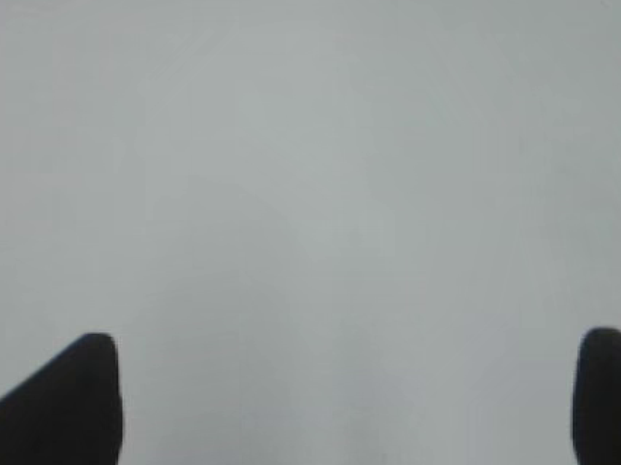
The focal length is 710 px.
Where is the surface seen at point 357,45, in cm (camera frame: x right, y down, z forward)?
(3.9, -15.5, 58.6)

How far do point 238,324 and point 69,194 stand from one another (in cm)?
16.0

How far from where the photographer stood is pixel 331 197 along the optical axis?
0.475 meters

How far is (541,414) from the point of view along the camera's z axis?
371mm

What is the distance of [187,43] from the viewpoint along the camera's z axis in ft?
1.956

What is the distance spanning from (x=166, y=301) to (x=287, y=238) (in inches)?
3.25

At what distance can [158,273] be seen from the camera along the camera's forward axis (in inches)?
17.30

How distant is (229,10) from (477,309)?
1.194 ft

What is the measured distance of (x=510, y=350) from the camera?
39.5cm

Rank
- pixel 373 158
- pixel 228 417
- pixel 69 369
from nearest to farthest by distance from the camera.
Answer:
pixel 69 369 < pixel 228 417 < pixel 373 158

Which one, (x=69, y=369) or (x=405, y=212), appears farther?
(x=405, y=212)

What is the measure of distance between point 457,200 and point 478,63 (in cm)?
15.4

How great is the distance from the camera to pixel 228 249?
449 millimetres

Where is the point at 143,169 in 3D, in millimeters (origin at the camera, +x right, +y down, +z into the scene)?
(-115, -44, 498)

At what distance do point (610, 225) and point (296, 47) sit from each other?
286 millimetres

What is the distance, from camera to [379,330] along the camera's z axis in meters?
0.407

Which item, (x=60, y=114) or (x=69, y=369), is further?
(x=60, y=114)

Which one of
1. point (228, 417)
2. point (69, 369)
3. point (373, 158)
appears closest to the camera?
point (69, 369)

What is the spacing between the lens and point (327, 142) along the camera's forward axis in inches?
20.06

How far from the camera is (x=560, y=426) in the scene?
367 mm

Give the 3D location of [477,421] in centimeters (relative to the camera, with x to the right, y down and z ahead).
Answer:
(8.4, 9.5, 37.0)

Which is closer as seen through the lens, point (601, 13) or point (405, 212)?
point (405, 212)

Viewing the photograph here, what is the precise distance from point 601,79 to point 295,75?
0.783ft
